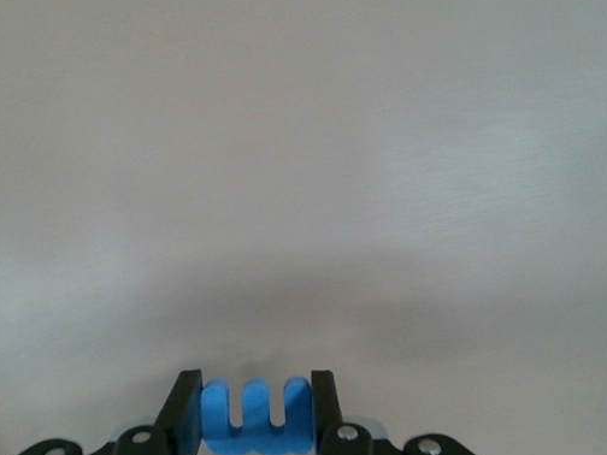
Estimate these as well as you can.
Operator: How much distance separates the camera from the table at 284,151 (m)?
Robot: It's 0.234 meters away.
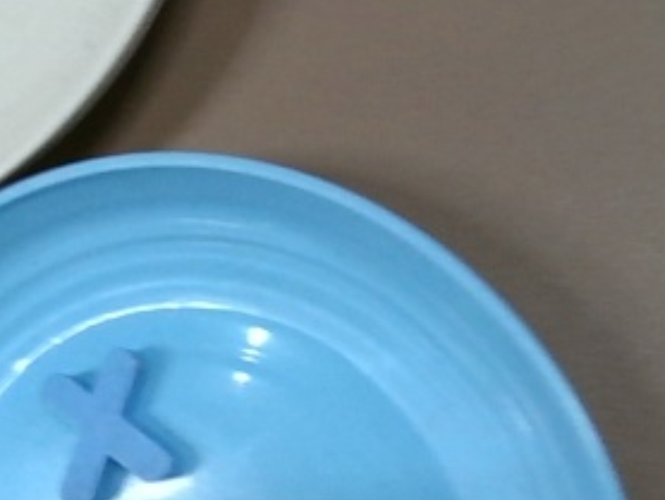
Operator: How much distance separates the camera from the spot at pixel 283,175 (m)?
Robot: It's 0.185 meters away.
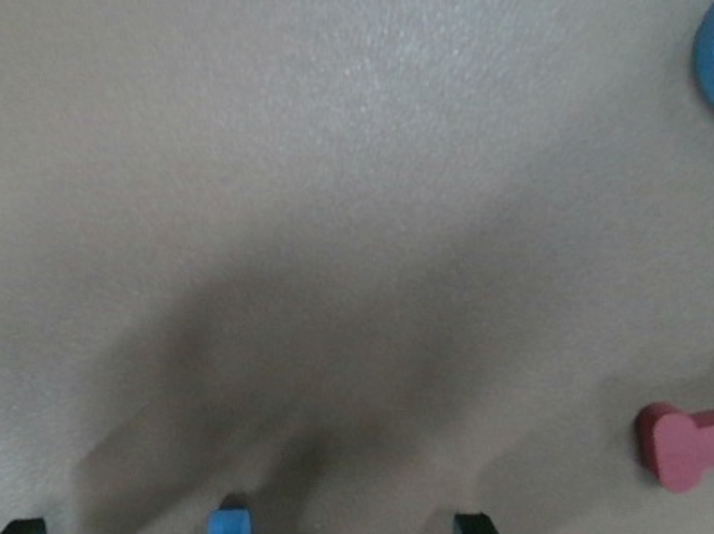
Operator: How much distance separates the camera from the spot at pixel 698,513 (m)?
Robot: It's 0.155 meters away.
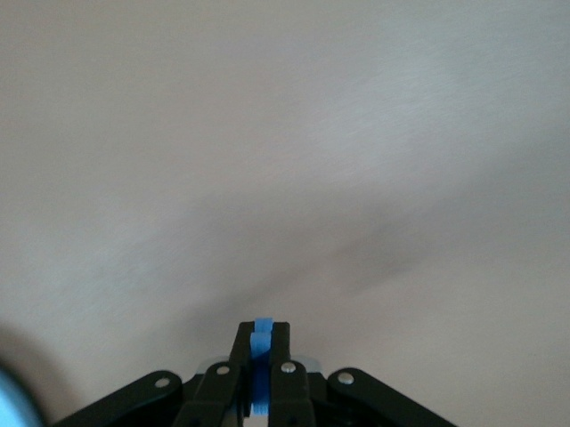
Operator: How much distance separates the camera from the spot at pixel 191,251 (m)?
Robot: It's 0.228 meters away.
